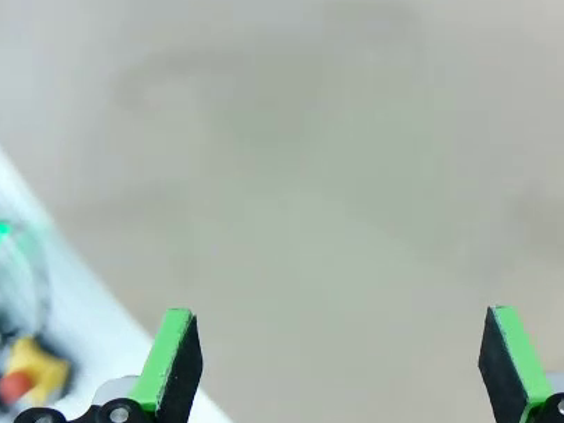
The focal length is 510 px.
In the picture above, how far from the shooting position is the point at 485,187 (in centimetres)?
37.1

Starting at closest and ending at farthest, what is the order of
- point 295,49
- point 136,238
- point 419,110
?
point 419,110 → point 295,49 → point 136,238

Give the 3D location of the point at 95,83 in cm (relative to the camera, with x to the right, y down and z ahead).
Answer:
(-20.0, -13.4, 50.3)

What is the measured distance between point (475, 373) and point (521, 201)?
14.0 cm

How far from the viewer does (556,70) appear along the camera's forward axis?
355mm

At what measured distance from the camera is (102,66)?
1.643 feet

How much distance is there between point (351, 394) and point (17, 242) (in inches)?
22.52

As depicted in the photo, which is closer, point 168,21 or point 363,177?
point 363,177

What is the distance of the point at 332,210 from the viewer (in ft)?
1.352

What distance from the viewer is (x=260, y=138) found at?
17.18 inches

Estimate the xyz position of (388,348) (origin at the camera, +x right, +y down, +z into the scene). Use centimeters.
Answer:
(8.4, 11.1, 39.1)

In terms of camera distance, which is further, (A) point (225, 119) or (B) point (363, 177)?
(A) point (225, 119)

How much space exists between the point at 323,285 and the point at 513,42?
10.05 inches

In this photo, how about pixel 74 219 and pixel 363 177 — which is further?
pixel 74 219

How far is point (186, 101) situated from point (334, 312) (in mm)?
234

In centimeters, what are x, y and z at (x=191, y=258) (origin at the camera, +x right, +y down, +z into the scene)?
(-8.2, 4.3, 45.4)

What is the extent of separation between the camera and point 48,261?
690mm

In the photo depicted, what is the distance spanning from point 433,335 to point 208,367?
0.660 ft

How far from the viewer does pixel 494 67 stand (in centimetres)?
37.2

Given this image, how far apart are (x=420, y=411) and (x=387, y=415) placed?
0.092 ft

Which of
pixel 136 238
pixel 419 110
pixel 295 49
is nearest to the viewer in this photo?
pixel 419 110

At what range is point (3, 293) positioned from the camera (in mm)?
724

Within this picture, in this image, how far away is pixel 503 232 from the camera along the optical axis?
365mm
